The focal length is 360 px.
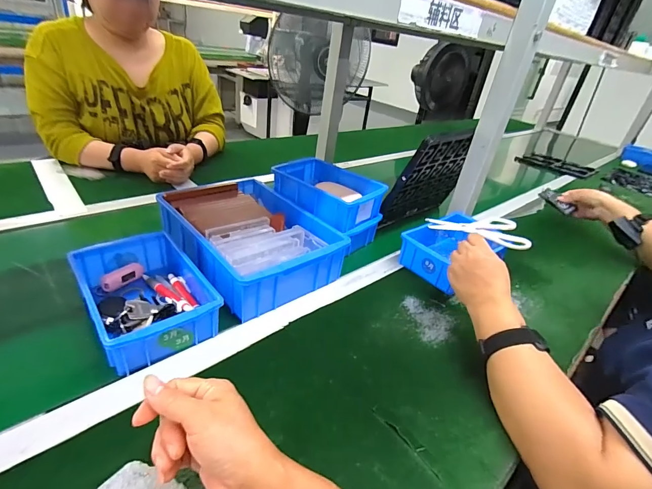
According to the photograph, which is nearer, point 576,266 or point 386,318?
point 386,318

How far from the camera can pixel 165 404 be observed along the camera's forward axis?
0.904ft

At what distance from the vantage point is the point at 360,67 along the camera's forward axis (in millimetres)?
1422

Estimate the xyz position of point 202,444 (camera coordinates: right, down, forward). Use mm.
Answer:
(-89, 145, 259)

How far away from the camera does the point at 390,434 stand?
380mm

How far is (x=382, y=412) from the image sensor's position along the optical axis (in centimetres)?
39.9

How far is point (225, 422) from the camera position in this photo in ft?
0.875

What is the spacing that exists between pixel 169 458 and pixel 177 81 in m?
0.926

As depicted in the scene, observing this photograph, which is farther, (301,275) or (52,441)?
(301,275)

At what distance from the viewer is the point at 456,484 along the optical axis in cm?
34.5

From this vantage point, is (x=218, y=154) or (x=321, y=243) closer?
(x=321, y=243)

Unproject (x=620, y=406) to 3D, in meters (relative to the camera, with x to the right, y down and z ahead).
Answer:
(0.287, 0.158, 0.348)

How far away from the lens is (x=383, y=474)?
34.8 centimetres

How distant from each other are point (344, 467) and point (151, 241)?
414mm

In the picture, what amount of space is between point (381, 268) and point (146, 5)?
2.513ft

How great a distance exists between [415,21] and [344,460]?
1.663 feet

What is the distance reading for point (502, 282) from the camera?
0.473 meters

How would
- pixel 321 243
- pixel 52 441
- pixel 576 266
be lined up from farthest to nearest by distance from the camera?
pixel 576 266, pixel 321 243, pixel 52 441

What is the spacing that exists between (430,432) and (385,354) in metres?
0.109

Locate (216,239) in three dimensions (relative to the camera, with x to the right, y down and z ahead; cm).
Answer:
(-16.0, -0.8, 52.2)

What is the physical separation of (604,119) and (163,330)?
8.079 feet

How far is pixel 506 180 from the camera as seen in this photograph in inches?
94.97

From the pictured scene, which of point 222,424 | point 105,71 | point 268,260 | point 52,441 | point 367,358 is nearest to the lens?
point 222,424
